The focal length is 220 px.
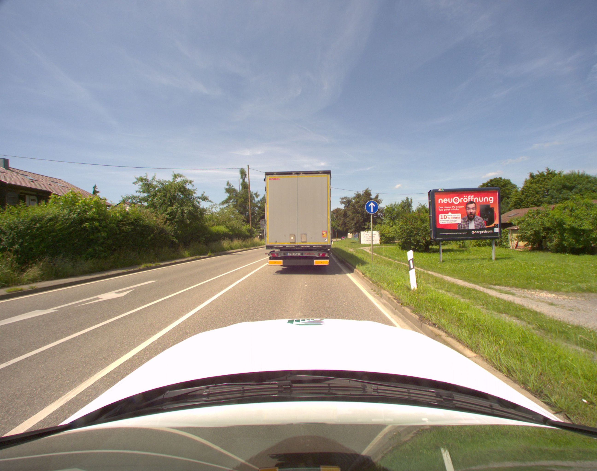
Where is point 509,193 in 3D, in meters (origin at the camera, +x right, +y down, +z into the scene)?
(41.39, -8.08, 44.62)

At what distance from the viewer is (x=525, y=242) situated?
60.9 feet

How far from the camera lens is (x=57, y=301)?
5442 mm

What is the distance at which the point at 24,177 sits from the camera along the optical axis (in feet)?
81.7

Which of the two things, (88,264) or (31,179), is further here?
(31,179)

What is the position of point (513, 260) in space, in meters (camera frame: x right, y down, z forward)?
(11.36, 1.40, 12.06)

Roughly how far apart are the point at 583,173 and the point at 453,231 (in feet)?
138

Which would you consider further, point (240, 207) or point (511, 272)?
point (240, 207)

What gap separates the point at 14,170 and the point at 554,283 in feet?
152

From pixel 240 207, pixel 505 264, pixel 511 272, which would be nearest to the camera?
pixel 511 272

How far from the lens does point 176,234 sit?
15.8 meters

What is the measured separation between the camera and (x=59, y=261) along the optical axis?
8.76 m

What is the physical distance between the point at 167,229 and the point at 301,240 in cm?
1038

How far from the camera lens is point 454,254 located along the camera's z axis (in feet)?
53.0

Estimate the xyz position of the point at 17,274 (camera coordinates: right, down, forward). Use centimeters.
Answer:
(-907, 127, 711)

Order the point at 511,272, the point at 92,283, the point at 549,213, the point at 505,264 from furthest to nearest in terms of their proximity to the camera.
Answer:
the point at 549,213
the point at 505,264
the point at 511,272
the point at 92,283

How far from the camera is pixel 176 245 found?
16.1m

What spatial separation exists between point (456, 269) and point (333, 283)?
22.2 feet

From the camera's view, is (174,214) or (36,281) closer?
(36,281)

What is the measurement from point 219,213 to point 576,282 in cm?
2787

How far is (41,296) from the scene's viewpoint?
5953 millimetres

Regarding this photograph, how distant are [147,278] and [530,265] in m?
16.3

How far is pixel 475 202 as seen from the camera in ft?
40.5
